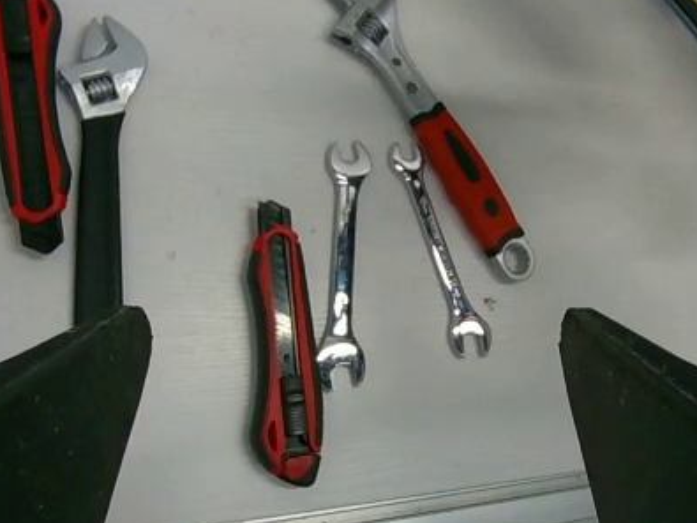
> Could you tell me how far apart the red-handled adjustable wrench near [420, 112] and the spot at pixel [59, 401] really are?
About 37.4 centimeters
> I need the actual distance from the spot at pixel [265, 387] to the dark-handled adjustable wrench near [96, 193], not the on-screen one.
About 13.8 centimeters
> Find the distance between the dark-handled adjustable wrench near [96, 193] and the camera.
About 37.3 centimeters
> Determine the additional camera distance of the red-handled adjustable wrench near [420, 112] over the spot at pixel [265, 387].
About 7.4 centimeters
> Tell me the distance between the camera and the spot at pixel [523, 389].
About 44.9 centimeters
> What's the length of the vector from the spot at pixel [249, 292] to the spot at pixel [445, 90]?
About 19.9 centimeters
> is the spot at pixel [563, 511] behind the spot at pixel [246, 453] depth-wise
Write 1 for yes and 0 for no.
1
